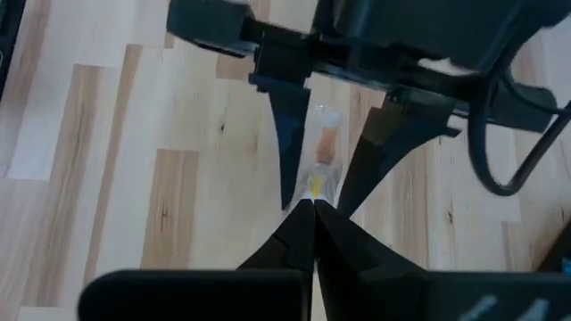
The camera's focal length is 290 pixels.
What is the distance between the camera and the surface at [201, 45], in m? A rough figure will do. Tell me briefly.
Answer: The surface at [201, 45] sits 0.13 meters from the camera.
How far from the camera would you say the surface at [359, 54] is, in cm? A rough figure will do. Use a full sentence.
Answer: The distance between the lens and the surface at [359, 54] is 14 centimeters.
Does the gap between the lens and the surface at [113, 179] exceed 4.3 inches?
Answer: Yes
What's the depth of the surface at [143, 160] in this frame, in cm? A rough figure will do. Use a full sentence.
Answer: The surface at [143, 160] appears at a camera distance of 26 centimeters.
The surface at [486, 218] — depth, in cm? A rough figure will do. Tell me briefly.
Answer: The depth of the surface at [486, 218] is 28 centimeters.
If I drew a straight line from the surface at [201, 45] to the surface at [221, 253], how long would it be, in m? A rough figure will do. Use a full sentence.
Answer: The segment joining the surface at [201, 45] and the surface at [221, 253] has a length of 0.18 meters.
